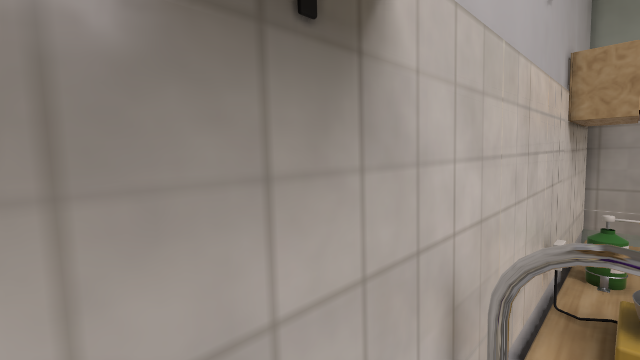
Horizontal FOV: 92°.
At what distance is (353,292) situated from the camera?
26.7 cm

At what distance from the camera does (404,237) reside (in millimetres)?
323

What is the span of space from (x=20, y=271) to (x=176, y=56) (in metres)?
0.11

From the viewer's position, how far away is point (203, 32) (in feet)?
0.55

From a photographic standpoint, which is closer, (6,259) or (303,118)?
(6,259)

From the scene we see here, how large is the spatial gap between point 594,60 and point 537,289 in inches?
30.21

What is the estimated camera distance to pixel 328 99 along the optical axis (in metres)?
0.24

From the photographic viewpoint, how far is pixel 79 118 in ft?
0.43

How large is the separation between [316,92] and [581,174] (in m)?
1.67

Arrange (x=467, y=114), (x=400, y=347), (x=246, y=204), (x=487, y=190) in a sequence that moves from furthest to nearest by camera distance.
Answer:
(x=487, y=190) > (x=467, y=114) > (x=400, y=347) > (x=246, y=204)

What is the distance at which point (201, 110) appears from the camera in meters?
0.17

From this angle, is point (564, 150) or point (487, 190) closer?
point (487, 190)

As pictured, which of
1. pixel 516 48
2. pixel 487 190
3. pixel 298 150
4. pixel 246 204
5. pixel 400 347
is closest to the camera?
pixel 246 204

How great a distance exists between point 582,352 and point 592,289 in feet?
1.35

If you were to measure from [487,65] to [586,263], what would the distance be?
31.1cm

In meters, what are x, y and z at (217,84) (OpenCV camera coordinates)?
(-0.057, -0.053, 0.173)

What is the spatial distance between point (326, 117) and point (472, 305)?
0.41m

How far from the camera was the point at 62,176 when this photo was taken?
128 millimetres

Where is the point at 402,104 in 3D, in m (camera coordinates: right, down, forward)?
(0.082, -0.075, 0.310)

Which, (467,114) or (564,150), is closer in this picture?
(467,114)

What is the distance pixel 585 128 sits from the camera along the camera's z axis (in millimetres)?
1440

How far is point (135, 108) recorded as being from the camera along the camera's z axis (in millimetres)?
145

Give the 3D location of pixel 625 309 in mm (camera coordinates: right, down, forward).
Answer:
(716, 304, 728)
